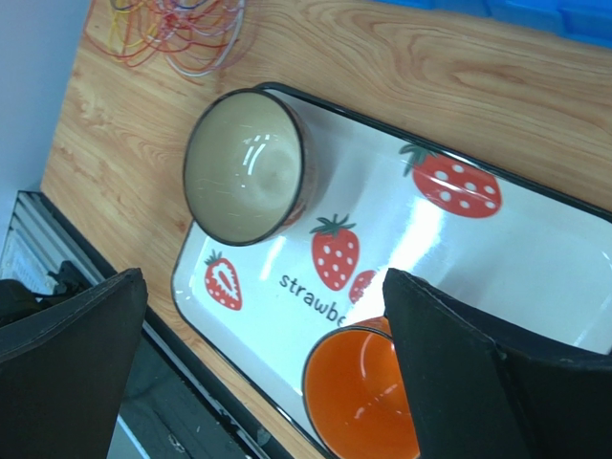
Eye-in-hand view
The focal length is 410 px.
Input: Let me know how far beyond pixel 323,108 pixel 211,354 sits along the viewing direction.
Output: 8.3 cm.
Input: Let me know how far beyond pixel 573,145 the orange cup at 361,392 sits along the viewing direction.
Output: 4.2 cm.
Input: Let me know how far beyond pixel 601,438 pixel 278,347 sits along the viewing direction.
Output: 33.2 cm.
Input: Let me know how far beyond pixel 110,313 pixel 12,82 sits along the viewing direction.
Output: 48.2 cm.
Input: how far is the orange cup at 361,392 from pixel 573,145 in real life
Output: 22.4 cm.
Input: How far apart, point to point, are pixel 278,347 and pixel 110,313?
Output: 29.7 cm.
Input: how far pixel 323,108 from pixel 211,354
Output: 28.2 cm.
